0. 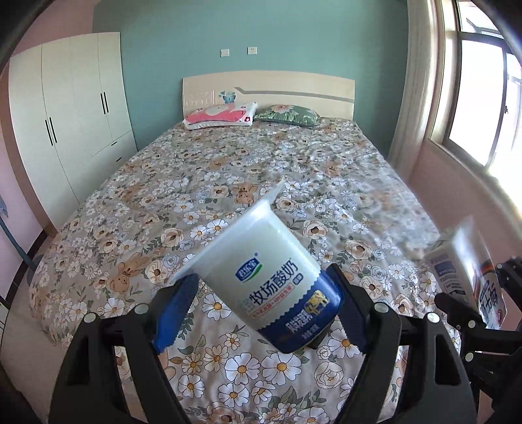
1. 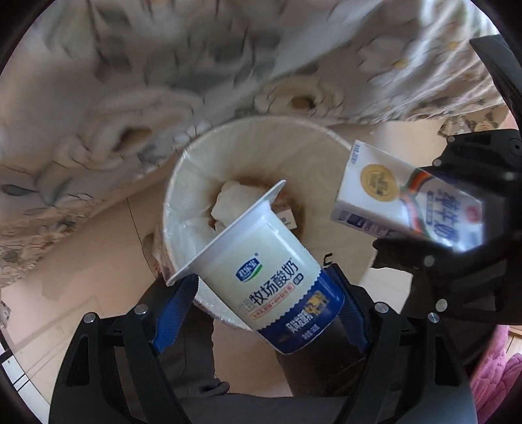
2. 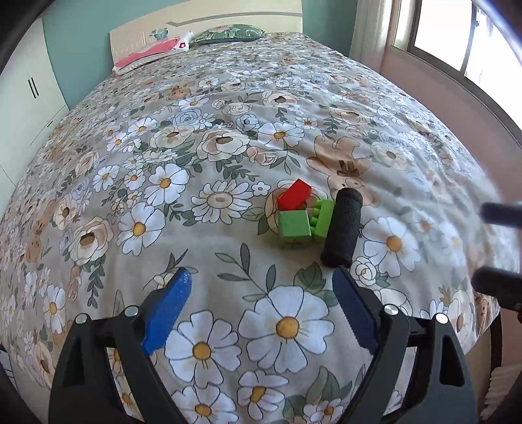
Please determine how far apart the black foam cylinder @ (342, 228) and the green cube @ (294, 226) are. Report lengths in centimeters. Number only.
4.8
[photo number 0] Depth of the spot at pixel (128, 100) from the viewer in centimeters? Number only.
178.7
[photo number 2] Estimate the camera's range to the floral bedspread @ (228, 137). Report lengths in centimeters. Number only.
32.1
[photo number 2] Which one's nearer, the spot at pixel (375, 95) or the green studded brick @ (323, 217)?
green studded brick @ (323, 217)
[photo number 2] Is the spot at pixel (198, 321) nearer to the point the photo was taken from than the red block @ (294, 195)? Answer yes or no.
Yes
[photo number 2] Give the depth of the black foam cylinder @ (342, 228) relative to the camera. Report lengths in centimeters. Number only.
18.6
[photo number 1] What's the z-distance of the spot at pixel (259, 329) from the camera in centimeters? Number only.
7.8
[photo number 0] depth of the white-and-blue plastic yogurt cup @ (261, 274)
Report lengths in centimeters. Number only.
7.2
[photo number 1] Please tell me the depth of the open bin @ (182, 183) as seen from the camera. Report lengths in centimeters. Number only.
20.5
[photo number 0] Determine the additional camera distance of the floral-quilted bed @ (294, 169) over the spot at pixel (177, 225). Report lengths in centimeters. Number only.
31.1
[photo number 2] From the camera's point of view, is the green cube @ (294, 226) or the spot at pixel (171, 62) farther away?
spot at pixel (171, 62)
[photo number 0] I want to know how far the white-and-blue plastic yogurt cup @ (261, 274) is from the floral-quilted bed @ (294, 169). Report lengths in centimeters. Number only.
93.8
